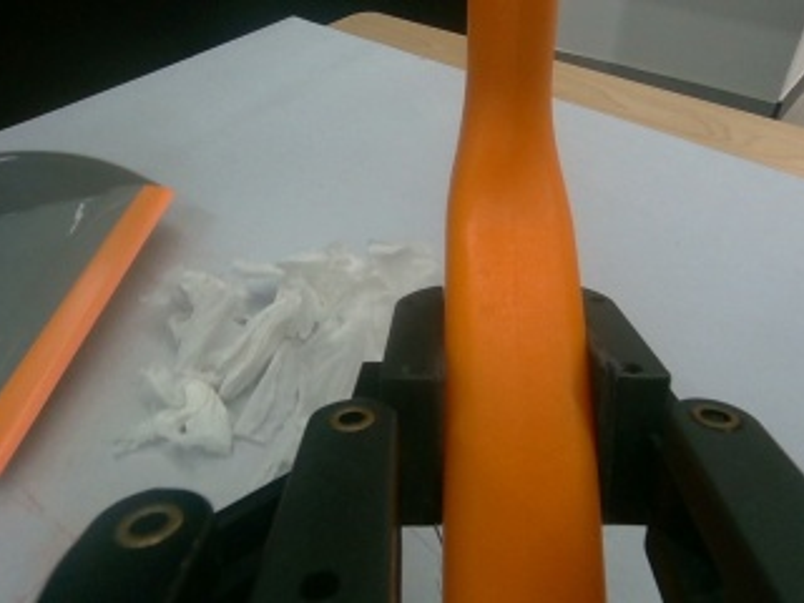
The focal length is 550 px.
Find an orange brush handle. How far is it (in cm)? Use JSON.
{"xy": [523, 556], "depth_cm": 7.0}
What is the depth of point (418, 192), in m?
0.343
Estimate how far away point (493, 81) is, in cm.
10.3
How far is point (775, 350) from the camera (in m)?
0.242
